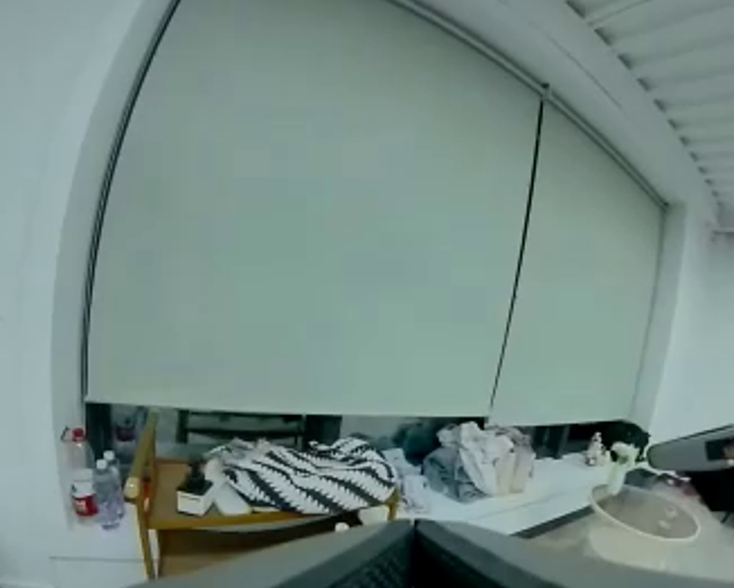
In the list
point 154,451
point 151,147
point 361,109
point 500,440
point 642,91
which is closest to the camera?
point 154,451

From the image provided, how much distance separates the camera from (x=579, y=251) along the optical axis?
1848mm

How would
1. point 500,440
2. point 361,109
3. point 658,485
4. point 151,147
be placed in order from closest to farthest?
point 151,147
point 361,109
point 500,440
point 658,485

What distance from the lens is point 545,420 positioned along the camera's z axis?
1.80 metres

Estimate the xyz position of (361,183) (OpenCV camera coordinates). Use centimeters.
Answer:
(-2.6, -42.6, 132.0)

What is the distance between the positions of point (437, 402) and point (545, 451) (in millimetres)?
1227

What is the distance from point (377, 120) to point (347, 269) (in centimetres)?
61.0

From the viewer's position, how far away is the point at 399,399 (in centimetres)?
140.8

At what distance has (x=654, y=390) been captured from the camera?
83.87 inches

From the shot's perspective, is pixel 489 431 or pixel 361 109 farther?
pixel 489 431

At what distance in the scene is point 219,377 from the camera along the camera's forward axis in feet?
3.74

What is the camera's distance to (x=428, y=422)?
179.4 cm

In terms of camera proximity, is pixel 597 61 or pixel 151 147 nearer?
pixel 151 147

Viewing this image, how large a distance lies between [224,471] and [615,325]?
2523mm

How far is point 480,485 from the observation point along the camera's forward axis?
4.408ft

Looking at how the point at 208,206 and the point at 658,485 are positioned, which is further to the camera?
the point at 658,485

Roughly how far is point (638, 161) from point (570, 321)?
54.65 inches

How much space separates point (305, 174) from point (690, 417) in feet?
12.90

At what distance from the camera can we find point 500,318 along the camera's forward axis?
5.304 feet

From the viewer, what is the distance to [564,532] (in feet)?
5.33

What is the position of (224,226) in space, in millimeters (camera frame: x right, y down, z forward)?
(-482, -235, 1146)

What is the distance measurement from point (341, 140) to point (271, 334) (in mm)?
764

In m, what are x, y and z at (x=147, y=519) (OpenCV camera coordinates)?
(-0.514, 0.476, 0.605)
